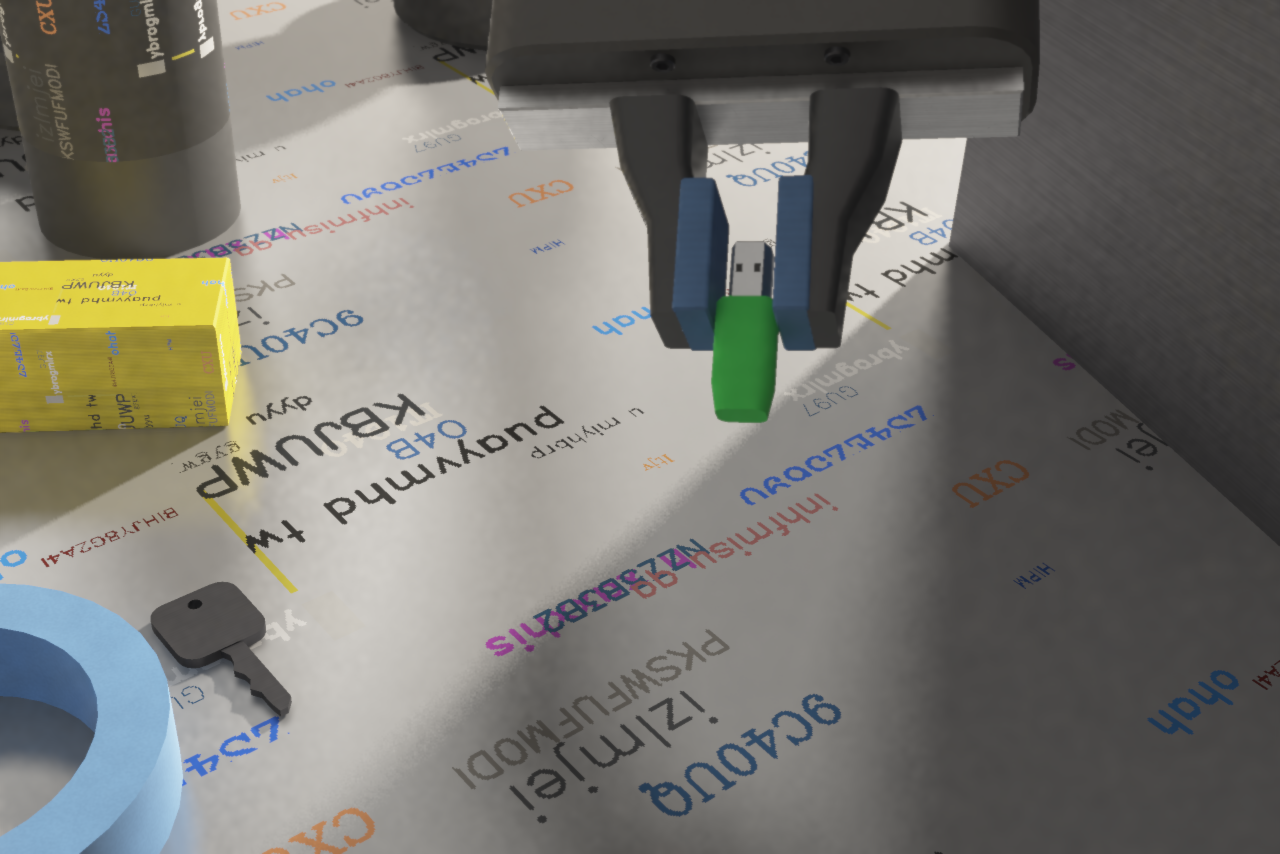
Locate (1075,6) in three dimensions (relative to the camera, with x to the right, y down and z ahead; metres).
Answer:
(0.143, -0.138, 0.528)

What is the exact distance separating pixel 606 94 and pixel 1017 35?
81 millimetres

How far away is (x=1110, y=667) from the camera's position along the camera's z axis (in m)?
0.439

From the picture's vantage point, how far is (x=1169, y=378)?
1.700 ft

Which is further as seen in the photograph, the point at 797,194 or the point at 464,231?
the point at 464,231

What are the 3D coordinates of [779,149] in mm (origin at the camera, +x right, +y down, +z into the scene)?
(60, -120, 695)

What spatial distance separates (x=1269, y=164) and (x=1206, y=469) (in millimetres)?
102

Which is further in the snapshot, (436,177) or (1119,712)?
(436,177)

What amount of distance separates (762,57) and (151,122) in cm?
32.7

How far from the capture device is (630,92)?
32.3 cm

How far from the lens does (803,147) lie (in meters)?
0.698

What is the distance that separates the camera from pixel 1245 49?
1.506 ft

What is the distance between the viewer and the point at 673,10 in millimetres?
313

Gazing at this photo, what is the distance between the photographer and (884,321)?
0.582m

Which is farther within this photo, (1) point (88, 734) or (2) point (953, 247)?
(2) point (953, 247)

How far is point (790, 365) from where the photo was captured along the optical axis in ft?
1.824

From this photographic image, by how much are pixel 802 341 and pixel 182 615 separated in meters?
0.209
